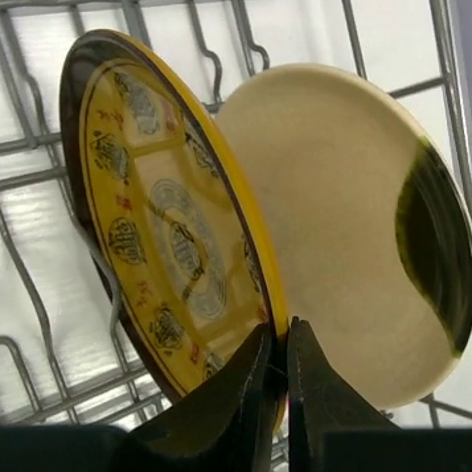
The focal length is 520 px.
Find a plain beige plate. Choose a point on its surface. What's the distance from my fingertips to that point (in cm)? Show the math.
Where the fingertips would meet: at (282, 334), depth ~ 14.9 cm
Plain beige plate: at (335, 160), depth ~ 21.3 cm
Ahead = object depth - fingertip depth = 21.3 - 14.9 = 6.4 cm
Right of the fingertips ~ 1.9 cm
Down from the fingertips ~ -6.2 cm
Total distance = sqrt(ahead**2 + right**2 + down**2) = sqrt(6.4**2 + 1.9**2 + (-6.2)**2) = 9.1 cm
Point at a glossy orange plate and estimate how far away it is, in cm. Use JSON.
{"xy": [164, 202], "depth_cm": 20.3}
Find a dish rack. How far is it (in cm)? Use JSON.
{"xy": [0, 332], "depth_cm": 22.4}
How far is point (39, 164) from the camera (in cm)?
22.8
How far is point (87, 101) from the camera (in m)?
0.199
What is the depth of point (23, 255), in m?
0.227
